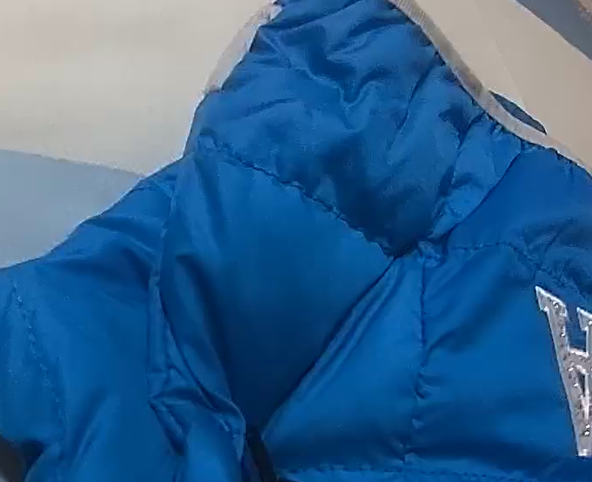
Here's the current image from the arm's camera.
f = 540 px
I'd like the distance from the camera to the spot at pixel [236, 184]. No need to be exact. Say it as you would aloud. Answer: one hundred twenty-five millimetres
What's the depth to the spot at pixel [12, 158]? No need to be exact. Say it as you would aloud. Answer: one hundred fifty-four millimetres
Determine the additional camera distance of the spot at pixel [494, 156] over the spot at pixel [268, 79]. No need to be exact. Say it as you would aloud. Answer: thirty-one millimetres
For this image, determine the depth of the spot at pixel [149, 331]. No need to be exact. Say it as you would aloud. Answer: one hundred thirteen millimetres
Can you tell how far the spot at pixel [71, 175] is from the camera? No need to be exact. Say it as you would aloud. Answer: one hundred sixty millimetres
i need the depth for the spot at pixel [209, 470]
No need to be exact. Say it as you would aloud. Answer: ninety-seven millimetres
